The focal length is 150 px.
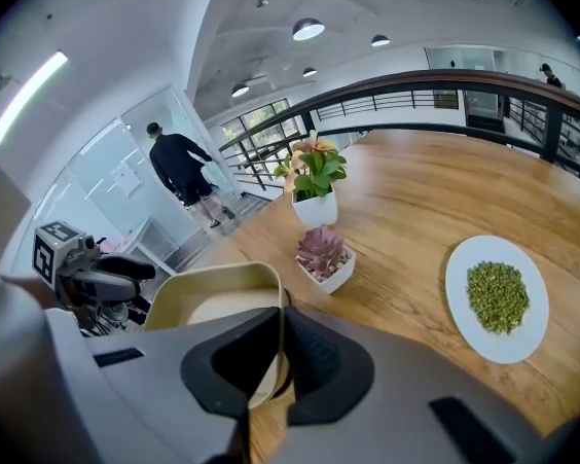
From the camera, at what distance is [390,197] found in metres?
0.263

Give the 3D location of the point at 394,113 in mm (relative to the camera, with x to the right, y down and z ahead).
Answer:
(3293, -3703, 3647)

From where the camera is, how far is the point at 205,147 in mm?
2343

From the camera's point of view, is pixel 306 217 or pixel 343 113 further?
pixel 343 113

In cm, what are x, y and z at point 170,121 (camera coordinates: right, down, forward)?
(-264.1, -244.4, 248.2)

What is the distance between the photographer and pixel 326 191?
0.214 m

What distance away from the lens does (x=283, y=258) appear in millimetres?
261

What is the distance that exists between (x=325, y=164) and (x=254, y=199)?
2.523 m

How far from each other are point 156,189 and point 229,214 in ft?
4.303

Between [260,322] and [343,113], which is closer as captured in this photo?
[260,322]

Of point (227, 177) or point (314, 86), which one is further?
point (314, 86)

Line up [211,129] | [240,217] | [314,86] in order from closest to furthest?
[240,217] → [211,129] → [314,86]

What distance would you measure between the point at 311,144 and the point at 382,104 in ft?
20.718

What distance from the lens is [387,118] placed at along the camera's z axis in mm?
3761

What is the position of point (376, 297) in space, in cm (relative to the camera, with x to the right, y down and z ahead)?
(10.1, 7.6, 16.0)

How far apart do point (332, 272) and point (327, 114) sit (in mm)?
7470

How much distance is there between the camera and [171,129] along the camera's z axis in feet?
8.526

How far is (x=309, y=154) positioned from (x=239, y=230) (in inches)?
10.22

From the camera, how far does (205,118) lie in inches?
140.51

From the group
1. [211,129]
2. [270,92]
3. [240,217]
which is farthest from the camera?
[270,92]

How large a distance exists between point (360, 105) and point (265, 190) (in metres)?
5.405

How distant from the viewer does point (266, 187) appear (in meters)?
2.411

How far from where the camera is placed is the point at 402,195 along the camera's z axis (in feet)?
0.827
